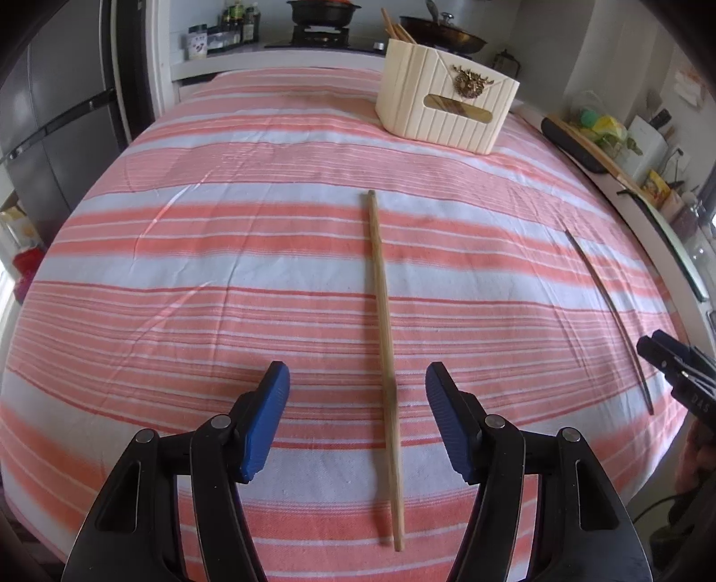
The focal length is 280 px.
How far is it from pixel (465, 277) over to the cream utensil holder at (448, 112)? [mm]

231

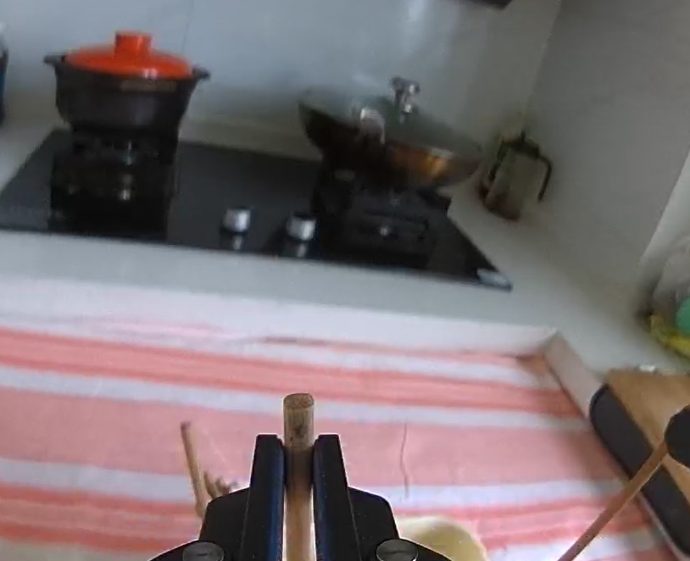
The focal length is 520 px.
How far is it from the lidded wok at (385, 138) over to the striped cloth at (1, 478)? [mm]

593

